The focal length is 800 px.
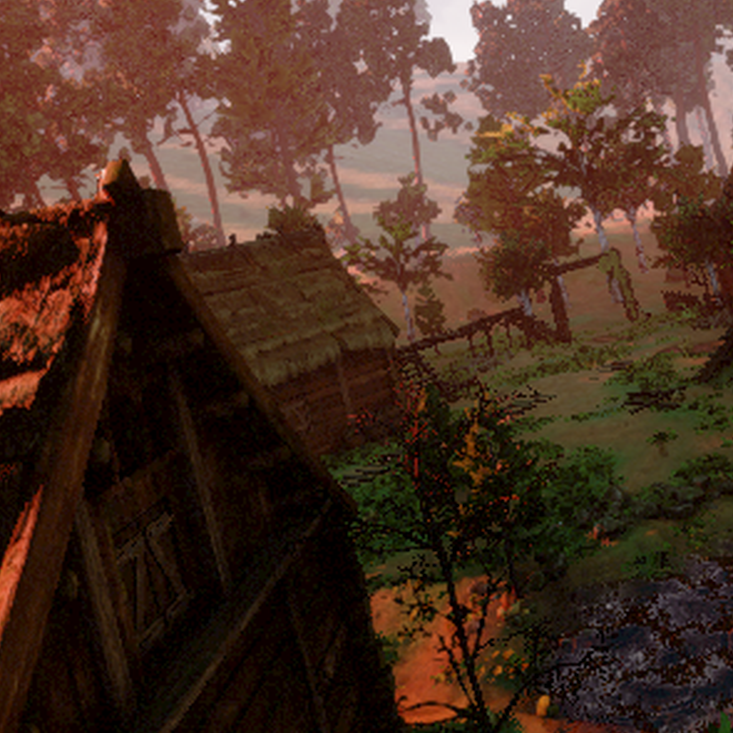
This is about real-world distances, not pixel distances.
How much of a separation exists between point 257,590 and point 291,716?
4.86ft

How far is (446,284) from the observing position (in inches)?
2415

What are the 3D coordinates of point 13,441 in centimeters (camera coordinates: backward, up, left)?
(-628, -42, 235)

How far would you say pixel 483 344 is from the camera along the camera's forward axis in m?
41.7

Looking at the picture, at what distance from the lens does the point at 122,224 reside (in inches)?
293

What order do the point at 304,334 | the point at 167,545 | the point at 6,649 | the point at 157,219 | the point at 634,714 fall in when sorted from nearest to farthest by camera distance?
the point at 6,649, the point at 157,219, the point at 167,545, the point at 634,714, the point at 304,334

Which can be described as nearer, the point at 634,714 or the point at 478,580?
the point at 634,714

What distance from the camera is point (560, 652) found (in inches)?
558

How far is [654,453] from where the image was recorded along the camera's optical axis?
19.2 metres

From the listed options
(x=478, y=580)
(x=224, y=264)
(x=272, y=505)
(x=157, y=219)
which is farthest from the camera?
(x=224, y=264)

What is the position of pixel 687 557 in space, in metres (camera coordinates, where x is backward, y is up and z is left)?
(-15.43, -3.66, -6.28)

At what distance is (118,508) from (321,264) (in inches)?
934

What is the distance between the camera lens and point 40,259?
7316 millimetres

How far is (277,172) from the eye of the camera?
70.4 meters

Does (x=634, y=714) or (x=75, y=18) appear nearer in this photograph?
(x=634, y=714)

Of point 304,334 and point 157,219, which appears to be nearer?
point 157,219

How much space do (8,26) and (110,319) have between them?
57.3 metres

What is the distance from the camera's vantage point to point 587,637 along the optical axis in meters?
14.3

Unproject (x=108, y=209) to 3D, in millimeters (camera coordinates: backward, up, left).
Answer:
(-7449, 1447, 2206)

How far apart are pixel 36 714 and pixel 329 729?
462cm

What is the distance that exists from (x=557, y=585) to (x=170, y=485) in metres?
9.54

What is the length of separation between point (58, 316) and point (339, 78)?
213ft

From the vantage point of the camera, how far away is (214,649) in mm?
7933
